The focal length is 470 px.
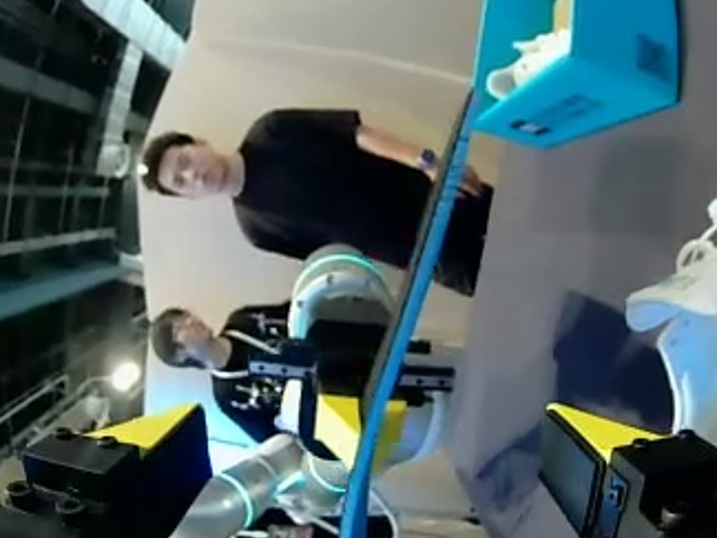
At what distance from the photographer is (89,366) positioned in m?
6.432

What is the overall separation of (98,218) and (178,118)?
571.5 cm

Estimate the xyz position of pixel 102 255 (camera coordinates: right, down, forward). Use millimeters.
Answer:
(-4039, -163, 6580)

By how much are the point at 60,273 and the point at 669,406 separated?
273.05 inches

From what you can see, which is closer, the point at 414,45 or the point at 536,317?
the point at 536,317

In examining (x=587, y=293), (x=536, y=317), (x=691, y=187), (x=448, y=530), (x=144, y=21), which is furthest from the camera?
(x=144, y=21)

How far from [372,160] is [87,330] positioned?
6.772m

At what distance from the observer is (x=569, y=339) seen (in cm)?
55.9

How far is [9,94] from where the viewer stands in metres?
3.997

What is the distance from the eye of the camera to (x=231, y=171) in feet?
4.835

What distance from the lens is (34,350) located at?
5.509 meters

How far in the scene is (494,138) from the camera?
1.769m

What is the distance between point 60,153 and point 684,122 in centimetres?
671.2

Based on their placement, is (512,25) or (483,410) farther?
(483,410)

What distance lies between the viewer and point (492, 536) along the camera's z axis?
0.638 m

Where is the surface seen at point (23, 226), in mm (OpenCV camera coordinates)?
(-4456, -486, 5003)

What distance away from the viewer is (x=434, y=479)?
2.126 meters

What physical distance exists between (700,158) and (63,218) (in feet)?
23.390

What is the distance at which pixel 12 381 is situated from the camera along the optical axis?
16.676 ft

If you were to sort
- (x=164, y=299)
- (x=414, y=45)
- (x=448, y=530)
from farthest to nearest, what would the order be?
(x=164, y=299)
(x=414, y=45)
(x=448, y=530)

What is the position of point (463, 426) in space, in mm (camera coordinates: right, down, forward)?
(214, 326, 907)

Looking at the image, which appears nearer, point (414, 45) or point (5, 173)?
point (414, 45)

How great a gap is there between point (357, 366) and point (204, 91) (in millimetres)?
1750
